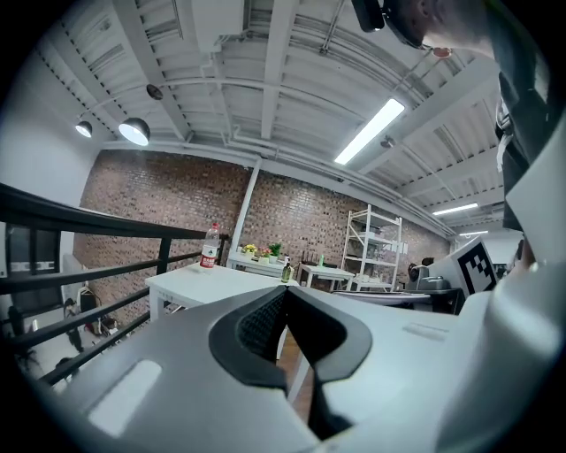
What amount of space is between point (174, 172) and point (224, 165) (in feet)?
4.155

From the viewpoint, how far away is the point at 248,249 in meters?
2.002

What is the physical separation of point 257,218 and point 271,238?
51.6 cm

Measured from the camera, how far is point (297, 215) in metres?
2.907

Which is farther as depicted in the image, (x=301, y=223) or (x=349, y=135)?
(x=301, y=223)

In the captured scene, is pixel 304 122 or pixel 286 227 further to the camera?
pixel 286 227

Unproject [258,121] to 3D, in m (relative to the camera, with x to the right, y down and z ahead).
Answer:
(-0.489, -1.957, 2.172)

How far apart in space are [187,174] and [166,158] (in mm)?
897

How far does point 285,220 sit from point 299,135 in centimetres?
177.8

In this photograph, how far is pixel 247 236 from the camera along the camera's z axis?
8.697 ft

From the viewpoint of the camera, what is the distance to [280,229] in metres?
2.809

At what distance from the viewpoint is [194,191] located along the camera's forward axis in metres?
2.603

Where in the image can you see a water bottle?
[210, 247]

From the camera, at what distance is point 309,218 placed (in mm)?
2947

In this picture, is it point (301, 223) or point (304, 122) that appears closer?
point (304, 122)

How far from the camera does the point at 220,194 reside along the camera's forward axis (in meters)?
2.697

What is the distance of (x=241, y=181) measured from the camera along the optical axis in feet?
9.223

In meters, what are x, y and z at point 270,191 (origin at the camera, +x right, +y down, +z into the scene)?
(-0.306, -0.701, 2.852)
